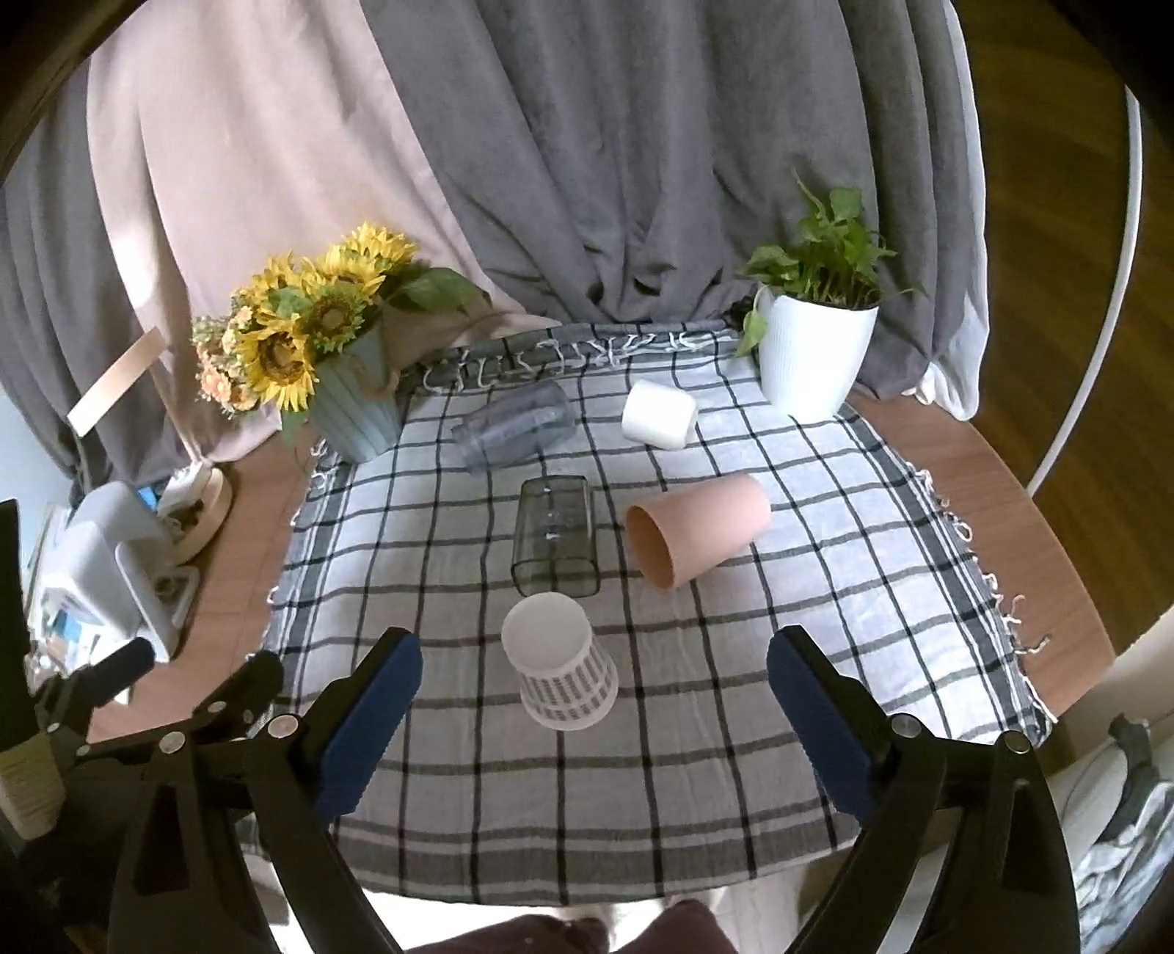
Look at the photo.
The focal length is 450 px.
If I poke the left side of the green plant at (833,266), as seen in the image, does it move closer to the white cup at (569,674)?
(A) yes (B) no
B
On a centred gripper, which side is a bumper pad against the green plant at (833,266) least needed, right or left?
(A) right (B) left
B
